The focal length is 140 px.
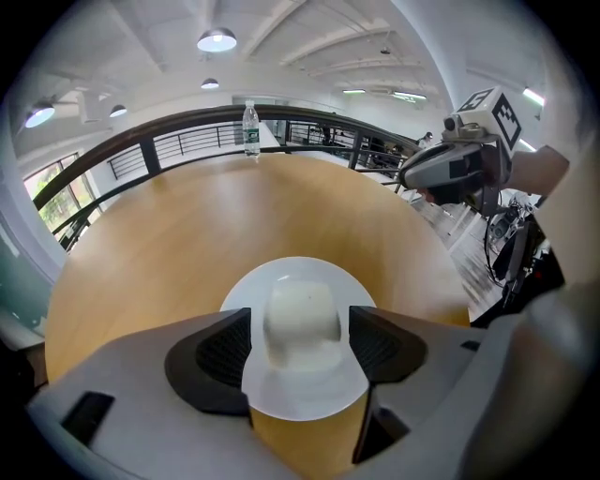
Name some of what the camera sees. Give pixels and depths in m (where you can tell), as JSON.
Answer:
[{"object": "clear water bottle", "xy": [250, 128]}, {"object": "dome", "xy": [303, 308], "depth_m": 0.128}]

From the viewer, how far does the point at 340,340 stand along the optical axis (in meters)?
0.108

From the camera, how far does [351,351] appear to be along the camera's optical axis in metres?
0.102

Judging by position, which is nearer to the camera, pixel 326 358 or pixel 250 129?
pixel 326 358

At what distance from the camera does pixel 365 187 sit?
381 mm

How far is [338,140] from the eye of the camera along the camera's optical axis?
3.848 meters

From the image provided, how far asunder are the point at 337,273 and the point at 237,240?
141 millimetres

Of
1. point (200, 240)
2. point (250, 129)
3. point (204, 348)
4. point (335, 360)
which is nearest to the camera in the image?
point (204, 348)

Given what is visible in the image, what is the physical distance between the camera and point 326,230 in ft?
0.733

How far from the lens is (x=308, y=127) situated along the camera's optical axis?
4.332 meters

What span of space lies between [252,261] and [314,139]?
5740mm

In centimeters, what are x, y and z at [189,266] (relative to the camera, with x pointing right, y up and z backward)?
(-14.1, -3.7, -15.3)

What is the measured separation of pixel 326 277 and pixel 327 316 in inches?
1.66

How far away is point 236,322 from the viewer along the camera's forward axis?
6.3 centimetres

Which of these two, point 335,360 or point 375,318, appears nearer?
point 375,318

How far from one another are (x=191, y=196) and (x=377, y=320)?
15.46 inches

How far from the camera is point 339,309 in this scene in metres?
0.133

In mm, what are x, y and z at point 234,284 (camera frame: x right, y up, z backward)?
(-72, -52, -144)
